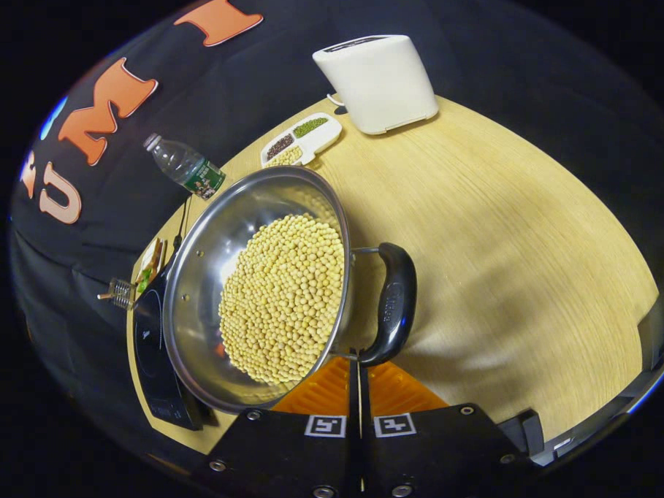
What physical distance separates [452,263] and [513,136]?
20.5 cm

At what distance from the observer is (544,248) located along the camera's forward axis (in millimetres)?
124

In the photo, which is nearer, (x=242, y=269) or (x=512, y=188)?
(x=512, y=188)

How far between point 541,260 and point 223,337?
1.069 feet

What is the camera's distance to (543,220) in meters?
0.133

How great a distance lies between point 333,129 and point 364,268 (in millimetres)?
264

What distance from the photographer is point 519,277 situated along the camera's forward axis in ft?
0.419

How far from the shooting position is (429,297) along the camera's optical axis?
0.521ft

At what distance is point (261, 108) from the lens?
19.45 inches

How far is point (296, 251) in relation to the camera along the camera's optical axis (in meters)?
0.231

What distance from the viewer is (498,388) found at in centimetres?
9.8

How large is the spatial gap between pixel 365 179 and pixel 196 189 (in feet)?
0.837

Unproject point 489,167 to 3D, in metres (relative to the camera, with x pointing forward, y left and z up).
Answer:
(0.181, -0.156, 0.095)

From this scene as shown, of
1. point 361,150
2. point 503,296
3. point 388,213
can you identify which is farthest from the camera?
point 361,150

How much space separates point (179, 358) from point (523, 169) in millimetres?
434

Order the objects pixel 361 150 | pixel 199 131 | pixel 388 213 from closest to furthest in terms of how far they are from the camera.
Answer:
1. pixel 388 213
2. pixel 361 150
3. pixel 199 131

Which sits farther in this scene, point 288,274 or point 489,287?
point 288,274

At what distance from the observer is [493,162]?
0.595ft

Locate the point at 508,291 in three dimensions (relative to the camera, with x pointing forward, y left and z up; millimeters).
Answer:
(129, -125, -35)

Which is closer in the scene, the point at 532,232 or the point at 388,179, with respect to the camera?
the point at 532,232

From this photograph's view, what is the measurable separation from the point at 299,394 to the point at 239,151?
677 mm

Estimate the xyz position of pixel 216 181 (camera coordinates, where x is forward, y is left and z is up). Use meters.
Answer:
(0.319, 0.183, 0.119)

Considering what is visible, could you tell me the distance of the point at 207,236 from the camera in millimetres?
274
